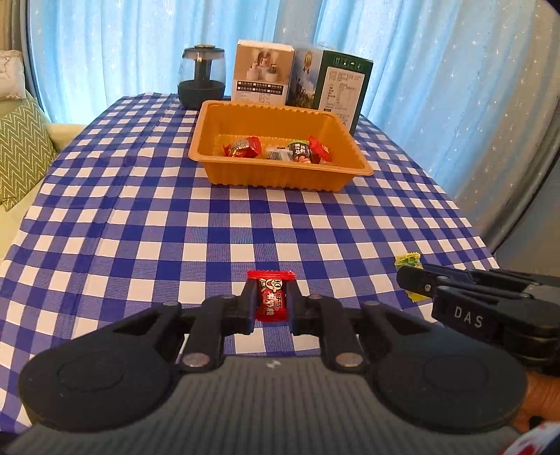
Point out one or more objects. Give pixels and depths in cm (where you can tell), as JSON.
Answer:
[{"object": "green box", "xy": [341, 91], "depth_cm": 51.6}, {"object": "white box", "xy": [264, 74], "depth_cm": 54.3}, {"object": "red wrapped candy", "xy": [270, 296], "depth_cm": 13.5}, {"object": "dark glass jar", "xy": [202, 79]}, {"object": "orange tray", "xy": [280, 172], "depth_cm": 37.3}]

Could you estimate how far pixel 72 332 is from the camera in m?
0.188

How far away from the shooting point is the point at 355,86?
1.680ft

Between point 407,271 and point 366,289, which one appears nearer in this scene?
point 407,271

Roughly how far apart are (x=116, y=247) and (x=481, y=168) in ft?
4.530

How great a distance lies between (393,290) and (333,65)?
451 mm

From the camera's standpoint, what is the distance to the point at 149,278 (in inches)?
10.19

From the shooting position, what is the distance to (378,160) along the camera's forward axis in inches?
21.08

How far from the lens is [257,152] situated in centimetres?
42.3

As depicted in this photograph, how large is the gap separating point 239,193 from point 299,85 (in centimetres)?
37.7

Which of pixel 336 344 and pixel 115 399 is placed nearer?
pixel 115 399

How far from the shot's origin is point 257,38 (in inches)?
30.14

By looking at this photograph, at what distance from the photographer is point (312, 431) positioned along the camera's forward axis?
37 mm

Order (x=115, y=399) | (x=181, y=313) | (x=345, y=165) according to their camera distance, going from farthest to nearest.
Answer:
(x=345, y=165) > (x=181, y=313) > (x=115, y=399)

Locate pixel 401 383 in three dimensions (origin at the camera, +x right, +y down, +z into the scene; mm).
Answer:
(30, 38, 46)

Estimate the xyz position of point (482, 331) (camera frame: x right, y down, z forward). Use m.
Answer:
(0.107, 0.056, 0.091)

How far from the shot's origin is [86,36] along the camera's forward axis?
688 millimetres

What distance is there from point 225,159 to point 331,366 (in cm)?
31.0
